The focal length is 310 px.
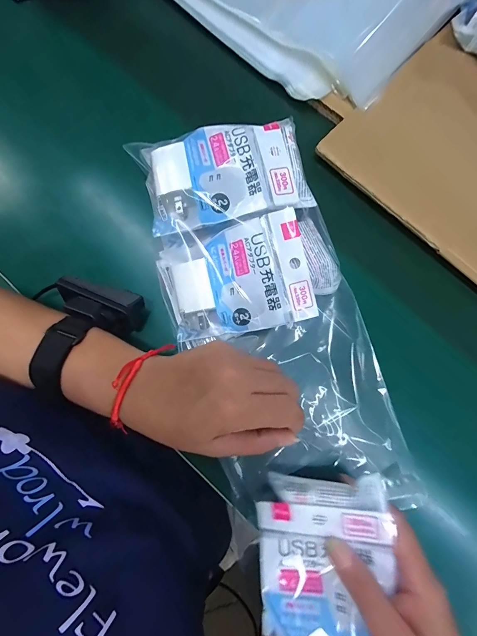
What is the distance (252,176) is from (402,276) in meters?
0.19

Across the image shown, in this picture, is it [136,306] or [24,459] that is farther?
[136,306]

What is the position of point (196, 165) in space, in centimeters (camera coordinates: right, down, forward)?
(-3.7, -13.4, 27.2)

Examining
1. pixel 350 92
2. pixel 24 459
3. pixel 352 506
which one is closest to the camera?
pixel 24 459

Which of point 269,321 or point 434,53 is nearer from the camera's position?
point 269,321

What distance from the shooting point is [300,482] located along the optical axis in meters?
0.25

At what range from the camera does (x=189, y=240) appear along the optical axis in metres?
0.29

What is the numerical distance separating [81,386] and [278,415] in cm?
14.8

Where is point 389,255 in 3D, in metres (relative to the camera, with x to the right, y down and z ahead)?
(0.160, -0.066, 0.327)

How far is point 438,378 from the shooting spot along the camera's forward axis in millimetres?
339

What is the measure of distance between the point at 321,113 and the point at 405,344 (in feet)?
0.91

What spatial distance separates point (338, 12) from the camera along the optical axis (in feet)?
1.09

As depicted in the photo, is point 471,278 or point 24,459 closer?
point 24,459

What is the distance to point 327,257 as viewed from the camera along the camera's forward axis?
288 mm

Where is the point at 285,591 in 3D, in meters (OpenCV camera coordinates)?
(0.035, 0.204, 0.230)

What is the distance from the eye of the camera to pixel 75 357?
0.756 ft

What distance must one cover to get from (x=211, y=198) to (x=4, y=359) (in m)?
0.21

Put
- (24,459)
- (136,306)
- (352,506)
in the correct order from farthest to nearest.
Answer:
(136,306) → (352,506) → (24,459)

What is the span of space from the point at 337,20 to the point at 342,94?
0.253 feet

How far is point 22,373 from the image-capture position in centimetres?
24.2

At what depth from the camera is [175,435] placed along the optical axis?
0.703 ft

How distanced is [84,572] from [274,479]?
143mm

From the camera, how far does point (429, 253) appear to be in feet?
1.03
